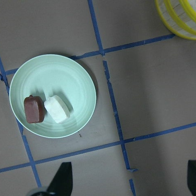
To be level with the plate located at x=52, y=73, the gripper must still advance 30.4 cm.
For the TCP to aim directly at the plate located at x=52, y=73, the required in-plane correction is 16.3 cm to the left and 8.4 cm up.
